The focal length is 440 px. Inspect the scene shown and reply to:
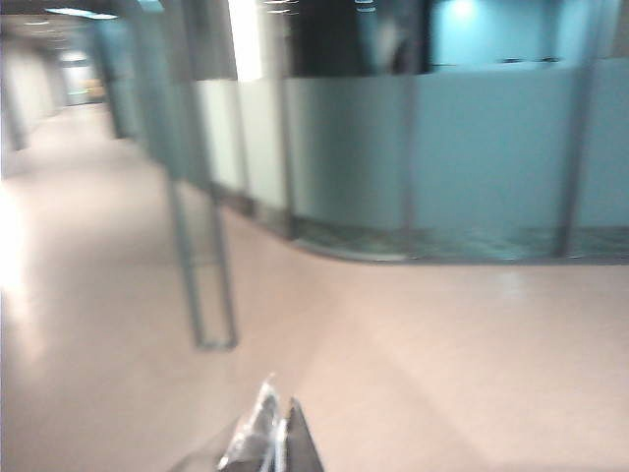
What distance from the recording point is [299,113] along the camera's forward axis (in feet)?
9.24

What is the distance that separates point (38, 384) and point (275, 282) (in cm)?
129.1

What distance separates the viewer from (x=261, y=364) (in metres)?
2.00

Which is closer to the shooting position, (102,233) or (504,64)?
(504,64)

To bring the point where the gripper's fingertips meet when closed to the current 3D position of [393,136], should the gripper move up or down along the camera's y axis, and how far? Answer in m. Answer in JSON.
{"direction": "up", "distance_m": 0.636}

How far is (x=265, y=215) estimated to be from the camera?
349.8cm

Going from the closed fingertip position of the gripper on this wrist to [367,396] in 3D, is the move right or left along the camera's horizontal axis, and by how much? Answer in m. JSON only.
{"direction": "right", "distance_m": 0.184}

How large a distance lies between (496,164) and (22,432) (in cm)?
262.8

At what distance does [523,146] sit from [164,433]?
7.623ft

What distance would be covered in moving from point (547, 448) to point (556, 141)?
173.7 cm

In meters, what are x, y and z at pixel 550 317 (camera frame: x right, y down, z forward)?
(1.140, 0.400, 2.243)

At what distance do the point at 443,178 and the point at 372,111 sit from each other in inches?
23.06

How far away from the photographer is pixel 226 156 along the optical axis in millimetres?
3765

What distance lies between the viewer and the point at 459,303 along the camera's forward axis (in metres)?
2.41

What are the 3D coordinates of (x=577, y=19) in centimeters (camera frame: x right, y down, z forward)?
(133.3, -114.2, 234.1)

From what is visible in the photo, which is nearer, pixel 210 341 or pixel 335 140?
pixel 210 341

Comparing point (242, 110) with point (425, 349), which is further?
point (242, 110)

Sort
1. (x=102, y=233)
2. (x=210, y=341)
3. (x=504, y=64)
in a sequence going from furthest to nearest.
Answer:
(x=102, y=233)
(x=504, y=64)
(x=210, y=341)

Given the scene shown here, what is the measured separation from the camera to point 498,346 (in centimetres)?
203.5

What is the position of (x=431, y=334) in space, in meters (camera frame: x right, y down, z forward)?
(0.524, 0.469, 2.147)

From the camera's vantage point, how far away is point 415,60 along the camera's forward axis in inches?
98.09

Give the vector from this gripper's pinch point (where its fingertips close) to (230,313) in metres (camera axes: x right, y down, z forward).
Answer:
(-0.290, 0.208, 1.350)

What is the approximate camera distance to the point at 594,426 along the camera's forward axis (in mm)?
1563

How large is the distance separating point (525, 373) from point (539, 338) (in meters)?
0.29

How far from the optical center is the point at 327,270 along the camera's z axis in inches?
112.83

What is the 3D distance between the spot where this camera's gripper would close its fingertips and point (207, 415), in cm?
179.3

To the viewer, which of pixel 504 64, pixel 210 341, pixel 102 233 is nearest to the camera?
pixel 210 341
